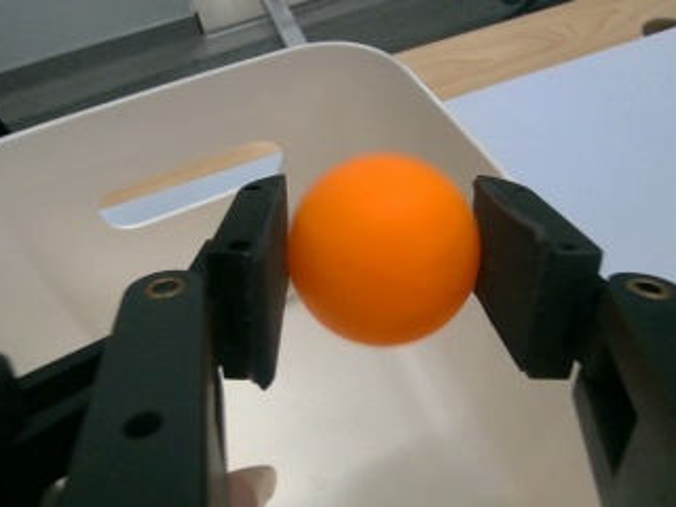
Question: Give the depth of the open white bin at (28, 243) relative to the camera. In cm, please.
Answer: 18.8 centimetres

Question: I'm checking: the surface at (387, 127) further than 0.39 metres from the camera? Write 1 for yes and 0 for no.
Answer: 0

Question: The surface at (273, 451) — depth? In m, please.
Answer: 0.237 metres

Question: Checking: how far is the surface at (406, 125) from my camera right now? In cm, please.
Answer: 17.2 centimetres

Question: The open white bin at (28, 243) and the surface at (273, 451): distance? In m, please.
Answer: 0.148 metres

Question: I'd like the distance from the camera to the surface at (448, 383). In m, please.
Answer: 0.243 metres

